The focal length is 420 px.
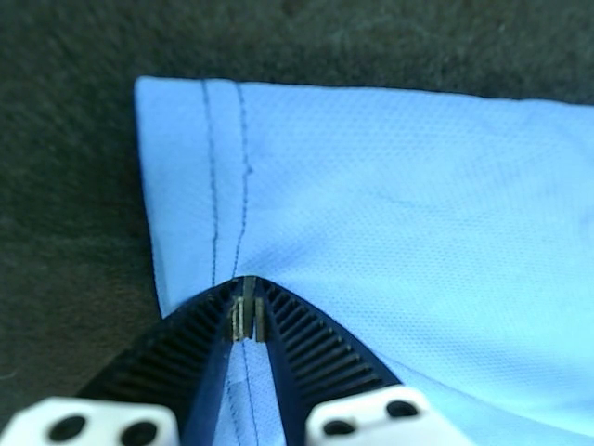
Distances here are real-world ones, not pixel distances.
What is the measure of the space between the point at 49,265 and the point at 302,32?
98 millimetres

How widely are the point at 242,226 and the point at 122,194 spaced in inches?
1.38

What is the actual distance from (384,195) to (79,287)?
97 mm

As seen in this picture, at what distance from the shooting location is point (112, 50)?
0.099 m

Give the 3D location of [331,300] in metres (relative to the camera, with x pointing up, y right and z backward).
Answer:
(-0.026, 0.014, -0.128)

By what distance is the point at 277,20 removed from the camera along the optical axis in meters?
0.100

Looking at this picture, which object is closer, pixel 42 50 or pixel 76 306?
pixel 42 50

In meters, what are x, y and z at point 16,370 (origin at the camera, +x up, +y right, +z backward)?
(-0.054, -0.094, -0.147)

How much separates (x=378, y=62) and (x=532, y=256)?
78 mm

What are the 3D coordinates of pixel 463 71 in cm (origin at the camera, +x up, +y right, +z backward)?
(3.8, 4.7, -11.1)

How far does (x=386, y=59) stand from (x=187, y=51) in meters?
0.050

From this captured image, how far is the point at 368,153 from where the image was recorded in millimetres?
108

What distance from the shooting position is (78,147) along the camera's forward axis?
110 millimetres

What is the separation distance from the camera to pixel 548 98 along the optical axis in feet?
0.384

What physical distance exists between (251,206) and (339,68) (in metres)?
0.042

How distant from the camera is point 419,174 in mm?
114

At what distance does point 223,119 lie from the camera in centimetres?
9.9

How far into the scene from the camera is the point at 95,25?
9.6 cm

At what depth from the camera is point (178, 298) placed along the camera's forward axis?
0.390ft
